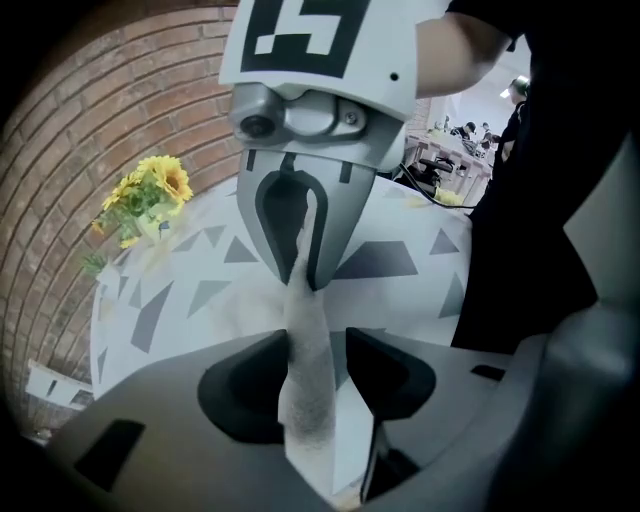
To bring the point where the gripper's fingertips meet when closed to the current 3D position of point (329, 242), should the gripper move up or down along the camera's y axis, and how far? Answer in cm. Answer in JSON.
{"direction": "up", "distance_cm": 6.3}

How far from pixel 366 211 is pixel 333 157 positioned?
201 mm

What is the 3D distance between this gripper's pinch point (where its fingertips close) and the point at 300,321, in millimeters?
21

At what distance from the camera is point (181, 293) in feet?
0.570

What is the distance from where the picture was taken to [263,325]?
14.7 centimetres

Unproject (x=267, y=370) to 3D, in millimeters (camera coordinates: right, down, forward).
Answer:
(-25, 58, 64)

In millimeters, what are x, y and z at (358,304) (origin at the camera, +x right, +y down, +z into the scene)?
(45, 52, 157)

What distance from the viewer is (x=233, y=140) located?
34.3 centimetres

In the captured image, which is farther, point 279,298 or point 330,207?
point 279,298

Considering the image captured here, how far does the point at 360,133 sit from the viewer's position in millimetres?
63

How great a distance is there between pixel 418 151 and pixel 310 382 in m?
2.805

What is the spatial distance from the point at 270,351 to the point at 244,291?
0.404 feet

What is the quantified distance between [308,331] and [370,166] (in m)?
0.113

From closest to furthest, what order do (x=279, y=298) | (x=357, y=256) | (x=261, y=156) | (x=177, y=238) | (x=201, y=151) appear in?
1. (x=261, y=156)
2. (x=279, y=298)
3. (x=357, y=256)
4. (x=177, y=238)
5. (x=201, y=151)

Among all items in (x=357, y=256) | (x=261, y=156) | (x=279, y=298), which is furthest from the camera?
(x=357, y=256)

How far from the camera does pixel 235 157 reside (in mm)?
379

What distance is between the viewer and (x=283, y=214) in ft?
0.419

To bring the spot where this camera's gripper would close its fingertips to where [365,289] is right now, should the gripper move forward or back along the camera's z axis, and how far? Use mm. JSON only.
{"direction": "forward", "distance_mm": 58}

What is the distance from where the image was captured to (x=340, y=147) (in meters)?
0.070

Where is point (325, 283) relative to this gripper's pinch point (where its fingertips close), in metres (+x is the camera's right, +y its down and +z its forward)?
(-0.001, -0.032, 0.009)

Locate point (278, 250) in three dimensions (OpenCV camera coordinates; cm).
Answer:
(-3.1, -0.5, 12.0)

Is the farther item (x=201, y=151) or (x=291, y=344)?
(x=201, y=151)

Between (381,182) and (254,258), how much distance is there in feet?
1.061

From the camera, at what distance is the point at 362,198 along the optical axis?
82 mm

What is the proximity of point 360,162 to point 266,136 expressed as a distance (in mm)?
55

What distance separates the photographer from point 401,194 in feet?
0.953

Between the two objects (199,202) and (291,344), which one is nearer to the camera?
(291,344)
